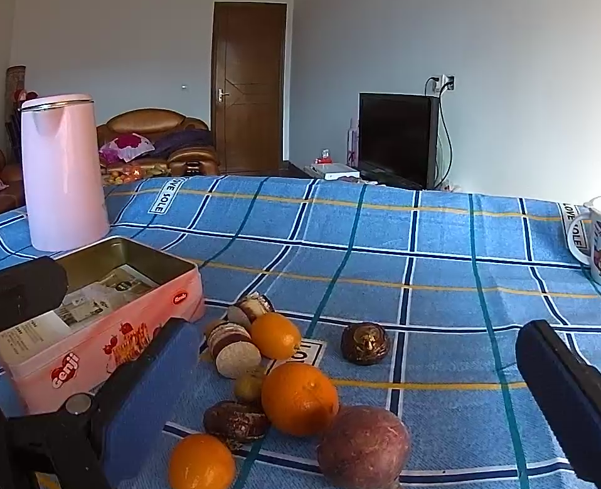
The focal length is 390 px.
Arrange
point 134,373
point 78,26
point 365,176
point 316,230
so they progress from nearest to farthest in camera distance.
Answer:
point 134,373, point 316,230, point 365,176, point 78,26

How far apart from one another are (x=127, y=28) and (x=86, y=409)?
4669mm

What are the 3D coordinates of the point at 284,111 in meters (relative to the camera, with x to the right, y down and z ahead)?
(-0.223, -1.625, 4.557)

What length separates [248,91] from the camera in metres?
4.346

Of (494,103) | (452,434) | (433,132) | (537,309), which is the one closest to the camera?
(452,434)

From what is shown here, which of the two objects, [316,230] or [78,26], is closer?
[316,230]

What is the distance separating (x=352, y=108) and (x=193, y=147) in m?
1.600

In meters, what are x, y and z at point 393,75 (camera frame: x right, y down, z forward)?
(0.549, -1.025, 2.136)

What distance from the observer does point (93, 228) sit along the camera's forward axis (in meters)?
0.521

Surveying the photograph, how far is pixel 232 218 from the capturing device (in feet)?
1.808

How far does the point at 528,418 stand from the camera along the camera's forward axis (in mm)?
204

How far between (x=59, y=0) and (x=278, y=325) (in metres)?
4.909

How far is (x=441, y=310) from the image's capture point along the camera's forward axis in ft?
1.148

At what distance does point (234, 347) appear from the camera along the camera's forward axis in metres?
0.265

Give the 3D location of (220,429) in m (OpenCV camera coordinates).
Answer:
(-0.048, 0.105, 0.198)

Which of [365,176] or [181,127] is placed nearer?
[365,176]

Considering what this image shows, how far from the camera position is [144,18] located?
11.729 feet

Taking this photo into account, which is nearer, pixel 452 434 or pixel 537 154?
pixel 452 434

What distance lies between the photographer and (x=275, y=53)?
4.254 m

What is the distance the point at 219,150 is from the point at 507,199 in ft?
14.169

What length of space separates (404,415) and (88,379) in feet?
0.746

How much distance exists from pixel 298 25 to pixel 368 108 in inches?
95.96

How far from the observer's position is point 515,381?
238mm
